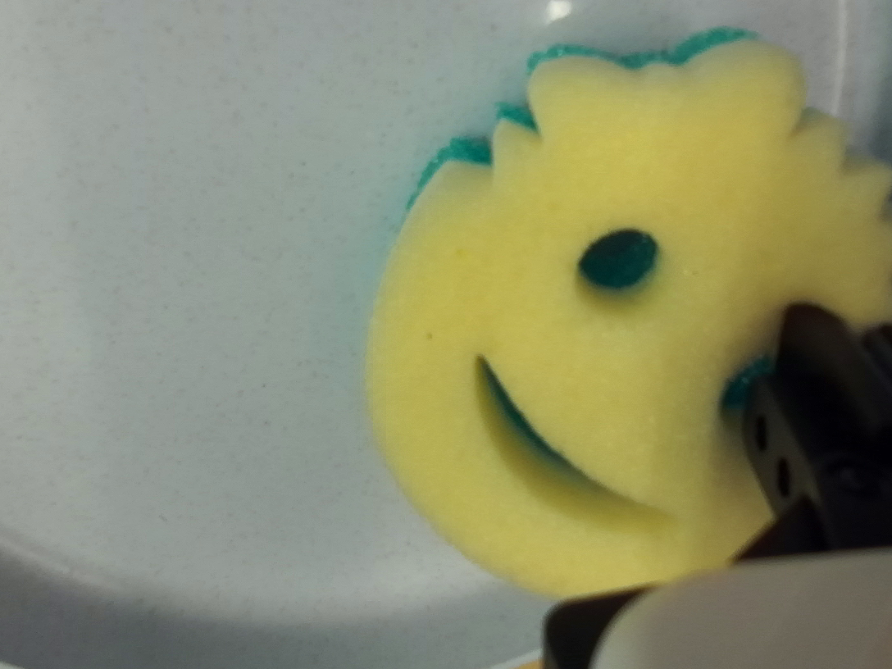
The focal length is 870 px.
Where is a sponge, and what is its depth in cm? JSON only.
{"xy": [576, 348], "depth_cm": 15.3}
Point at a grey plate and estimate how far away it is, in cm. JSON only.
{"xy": [119, 323], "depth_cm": 17.6}
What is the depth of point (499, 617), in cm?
21.7
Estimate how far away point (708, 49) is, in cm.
14.0
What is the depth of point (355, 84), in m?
0.164
